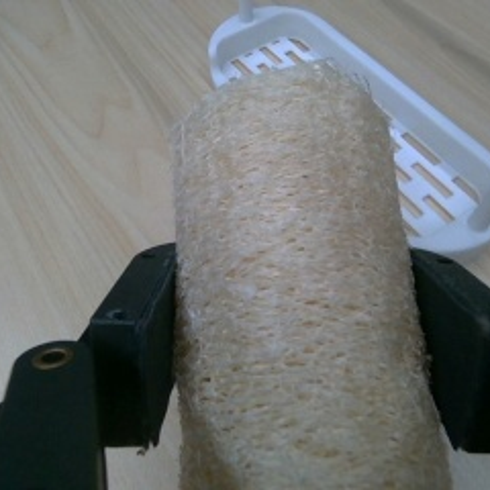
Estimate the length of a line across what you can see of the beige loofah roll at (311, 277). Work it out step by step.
Actual size ≈ 4.3 cm
Endpoints: (178, 283), (411, 274)
Size in the image = √((411 − 178)² + (283 − 274)²) = 233 px
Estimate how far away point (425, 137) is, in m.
0.202
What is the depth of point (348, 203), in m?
0.078
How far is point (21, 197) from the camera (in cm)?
19.7
